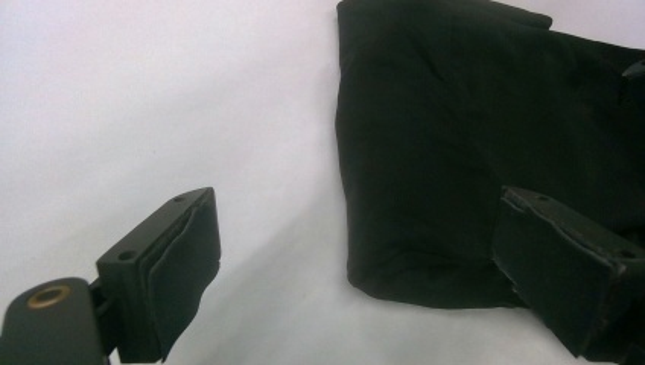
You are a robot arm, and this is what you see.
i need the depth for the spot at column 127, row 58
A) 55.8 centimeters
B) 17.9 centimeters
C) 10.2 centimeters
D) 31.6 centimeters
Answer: B
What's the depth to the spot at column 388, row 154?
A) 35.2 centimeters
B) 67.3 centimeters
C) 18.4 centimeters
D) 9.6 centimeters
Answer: C
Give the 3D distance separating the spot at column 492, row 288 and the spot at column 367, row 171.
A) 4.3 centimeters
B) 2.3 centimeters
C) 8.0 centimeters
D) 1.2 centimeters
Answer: C
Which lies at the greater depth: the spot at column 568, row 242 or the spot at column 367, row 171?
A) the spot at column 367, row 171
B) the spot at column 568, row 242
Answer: A
